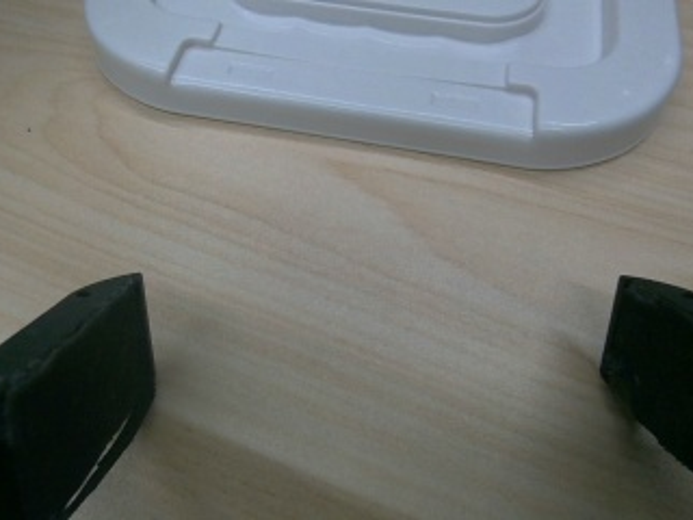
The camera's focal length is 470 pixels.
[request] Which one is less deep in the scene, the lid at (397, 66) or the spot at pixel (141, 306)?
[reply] The spot at pixel (141, 306)
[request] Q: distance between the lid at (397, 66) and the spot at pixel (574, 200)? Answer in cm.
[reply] 6 centimeters
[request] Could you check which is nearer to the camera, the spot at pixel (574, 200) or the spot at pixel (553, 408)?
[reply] The spot at pixel (553, 408)
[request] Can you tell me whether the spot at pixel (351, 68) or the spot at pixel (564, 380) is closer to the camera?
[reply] The spot at pixel (564, 380)
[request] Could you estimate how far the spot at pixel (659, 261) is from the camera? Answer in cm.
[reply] 11 centimeters
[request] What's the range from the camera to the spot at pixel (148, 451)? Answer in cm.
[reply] 9 centimeters
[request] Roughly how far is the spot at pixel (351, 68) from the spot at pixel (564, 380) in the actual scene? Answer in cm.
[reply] 9 centimeters
